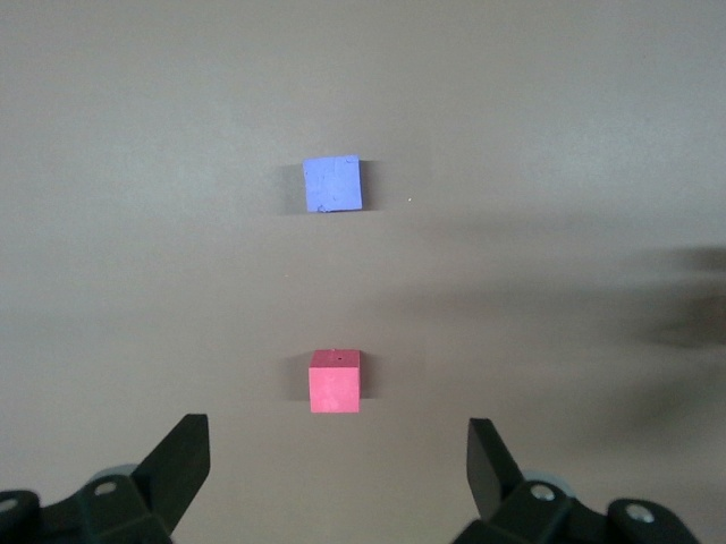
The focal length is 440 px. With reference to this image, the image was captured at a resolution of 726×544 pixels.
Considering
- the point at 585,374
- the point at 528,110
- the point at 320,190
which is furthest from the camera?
the point at 585,374

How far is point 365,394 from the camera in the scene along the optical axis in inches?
23.37

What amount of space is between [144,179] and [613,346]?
64.1 centimetres

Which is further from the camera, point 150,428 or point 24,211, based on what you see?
point 150,428

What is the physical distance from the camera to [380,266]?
0.562m

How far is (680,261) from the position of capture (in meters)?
0.560

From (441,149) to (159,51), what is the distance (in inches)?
13.98

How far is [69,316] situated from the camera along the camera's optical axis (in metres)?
0.574

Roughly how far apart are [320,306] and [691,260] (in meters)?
0.482

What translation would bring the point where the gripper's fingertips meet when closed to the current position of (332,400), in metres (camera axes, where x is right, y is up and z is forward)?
(-0.031, -0.089, 0.373)

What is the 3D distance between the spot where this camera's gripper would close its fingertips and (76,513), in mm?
86

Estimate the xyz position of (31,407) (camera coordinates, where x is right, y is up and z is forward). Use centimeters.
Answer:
(-46.0, -17.9, 59.8)

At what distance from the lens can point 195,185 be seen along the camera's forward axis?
543 mm

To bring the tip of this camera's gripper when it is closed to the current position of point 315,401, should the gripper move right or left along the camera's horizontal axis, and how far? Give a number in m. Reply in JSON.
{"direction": "left", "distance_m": 0.052}

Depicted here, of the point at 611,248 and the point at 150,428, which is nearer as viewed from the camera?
the point at 611,248

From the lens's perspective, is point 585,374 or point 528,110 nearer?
point 528,110

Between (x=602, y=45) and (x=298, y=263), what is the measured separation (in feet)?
1.471

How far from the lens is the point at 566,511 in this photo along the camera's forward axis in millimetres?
100

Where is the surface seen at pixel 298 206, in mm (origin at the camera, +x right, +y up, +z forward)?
(-84, 87, 548)

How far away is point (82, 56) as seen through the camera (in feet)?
1.693

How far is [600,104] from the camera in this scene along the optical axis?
0.526m

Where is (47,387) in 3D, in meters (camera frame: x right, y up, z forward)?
(-0.434, -0.150, 0.592)

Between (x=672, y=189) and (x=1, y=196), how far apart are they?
0.838m

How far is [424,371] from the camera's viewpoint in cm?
58.7

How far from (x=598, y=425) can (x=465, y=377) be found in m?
0.200

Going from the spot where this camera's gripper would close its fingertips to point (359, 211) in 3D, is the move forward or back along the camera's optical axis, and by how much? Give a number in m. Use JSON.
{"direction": "forward", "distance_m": 0.385}

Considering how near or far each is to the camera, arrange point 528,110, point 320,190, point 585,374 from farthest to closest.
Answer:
point 585,374
point 528,110
point 320,190
